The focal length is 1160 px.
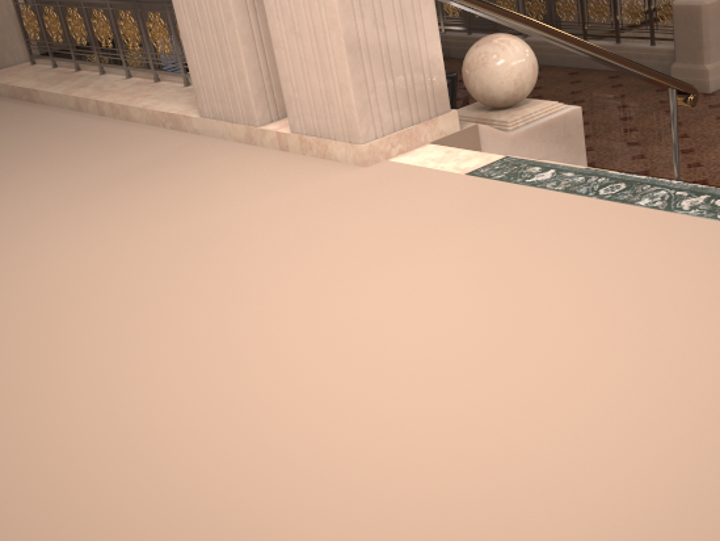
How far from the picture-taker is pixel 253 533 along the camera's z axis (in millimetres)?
3359

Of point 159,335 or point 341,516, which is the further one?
point 159,335

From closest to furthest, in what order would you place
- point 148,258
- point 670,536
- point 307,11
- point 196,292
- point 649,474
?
point 670,536
point 649,474
point 196,292
point 148,258
point 307,11

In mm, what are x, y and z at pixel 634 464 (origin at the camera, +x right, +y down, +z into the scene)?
(805, 568, 3318)

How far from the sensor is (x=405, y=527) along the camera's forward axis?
3.24 meters

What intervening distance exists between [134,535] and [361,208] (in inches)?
111

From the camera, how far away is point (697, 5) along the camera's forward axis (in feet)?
33.6

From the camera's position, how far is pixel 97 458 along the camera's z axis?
13.0 feet

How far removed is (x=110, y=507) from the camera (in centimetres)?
365

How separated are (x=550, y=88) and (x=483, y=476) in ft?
28.4

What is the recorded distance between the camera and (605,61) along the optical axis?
270 inches

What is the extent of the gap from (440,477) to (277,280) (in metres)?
1.96

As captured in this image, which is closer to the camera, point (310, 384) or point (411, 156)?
point (310, 384)

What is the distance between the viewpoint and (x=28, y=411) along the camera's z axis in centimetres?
442

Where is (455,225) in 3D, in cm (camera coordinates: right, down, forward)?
(46, -21, 549)

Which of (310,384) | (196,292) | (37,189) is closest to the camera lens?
(310,384)

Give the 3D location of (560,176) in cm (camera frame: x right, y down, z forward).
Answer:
(103, -48, 589)

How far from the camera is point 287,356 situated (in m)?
4.46

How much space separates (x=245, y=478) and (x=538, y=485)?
0.95 meters

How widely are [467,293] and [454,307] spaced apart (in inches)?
5.4

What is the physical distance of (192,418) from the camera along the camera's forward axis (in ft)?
13.5

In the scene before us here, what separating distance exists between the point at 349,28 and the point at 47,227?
199 cm

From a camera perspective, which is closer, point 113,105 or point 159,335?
point 159,335
